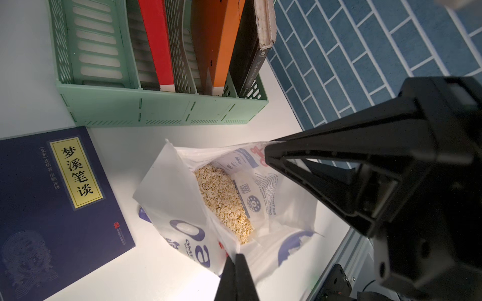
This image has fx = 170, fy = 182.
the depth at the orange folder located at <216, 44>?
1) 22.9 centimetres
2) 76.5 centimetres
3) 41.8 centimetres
1
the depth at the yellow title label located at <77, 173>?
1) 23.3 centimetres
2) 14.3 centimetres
1
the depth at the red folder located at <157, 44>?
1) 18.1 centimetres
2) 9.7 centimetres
1
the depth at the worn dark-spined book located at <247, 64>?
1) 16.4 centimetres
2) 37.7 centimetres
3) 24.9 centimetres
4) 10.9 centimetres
3
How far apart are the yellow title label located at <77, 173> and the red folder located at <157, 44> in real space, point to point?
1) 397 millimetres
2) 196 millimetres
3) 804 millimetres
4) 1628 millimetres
2
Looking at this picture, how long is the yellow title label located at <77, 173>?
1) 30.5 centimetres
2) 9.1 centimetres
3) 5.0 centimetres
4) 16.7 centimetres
2
